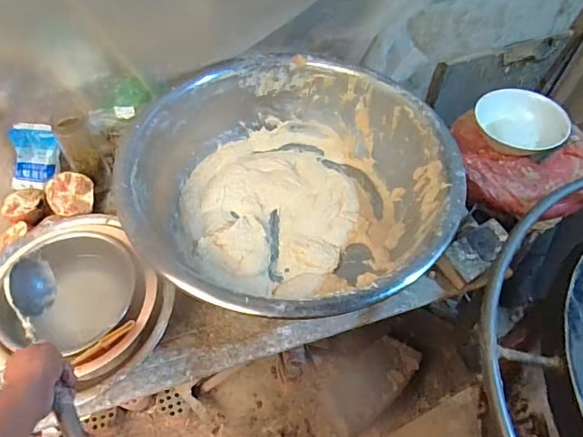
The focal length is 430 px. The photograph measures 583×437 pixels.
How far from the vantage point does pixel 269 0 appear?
0.926m

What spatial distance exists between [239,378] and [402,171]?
2.735 feet

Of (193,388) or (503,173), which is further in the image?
(193,388)

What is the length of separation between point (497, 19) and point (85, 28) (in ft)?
3.093

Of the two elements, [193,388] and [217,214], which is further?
[193,388]

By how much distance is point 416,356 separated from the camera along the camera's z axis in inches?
48.43

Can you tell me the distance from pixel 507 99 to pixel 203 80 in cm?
64.7

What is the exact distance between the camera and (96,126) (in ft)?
2.907

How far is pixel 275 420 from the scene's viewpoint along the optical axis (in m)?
1.287

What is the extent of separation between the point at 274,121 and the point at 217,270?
0.401m

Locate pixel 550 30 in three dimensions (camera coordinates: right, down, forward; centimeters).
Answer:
(69.1, -50.1, 118.7)

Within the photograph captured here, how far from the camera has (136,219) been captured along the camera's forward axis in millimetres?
699

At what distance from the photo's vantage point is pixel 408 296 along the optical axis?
82.4 cm

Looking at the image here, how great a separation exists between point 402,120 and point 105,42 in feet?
2.002

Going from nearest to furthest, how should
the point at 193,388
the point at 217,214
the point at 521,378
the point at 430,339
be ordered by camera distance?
the point at 521,378
the point at 217,214
the point at 193,388
the point at 430,339

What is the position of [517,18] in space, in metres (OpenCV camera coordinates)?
(0.563, -0.500, 1.109)

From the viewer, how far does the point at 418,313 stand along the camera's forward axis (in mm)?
1413

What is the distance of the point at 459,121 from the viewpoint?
104.0cm

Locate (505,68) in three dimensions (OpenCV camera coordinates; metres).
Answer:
(0.575, -0.404, 1.190)

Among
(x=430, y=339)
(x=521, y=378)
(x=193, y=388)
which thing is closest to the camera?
(x=521, y=378)

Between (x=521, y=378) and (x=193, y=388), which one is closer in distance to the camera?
(x=521, y=378)

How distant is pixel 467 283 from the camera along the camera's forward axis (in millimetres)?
803

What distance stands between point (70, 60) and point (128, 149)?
23.5 cm
